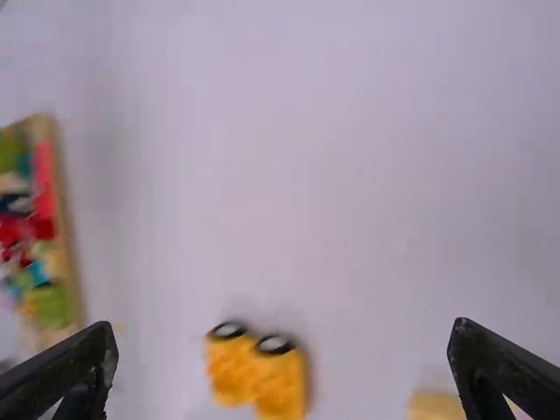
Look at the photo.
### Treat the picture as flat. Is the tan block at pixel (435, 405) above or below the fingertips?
Below.

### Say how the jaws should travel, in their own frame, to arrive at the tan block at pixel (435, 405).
3.4 inches right, 4.3 inches down and 2.2 inches forward.

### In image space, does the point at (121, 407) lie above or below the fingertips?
Below.

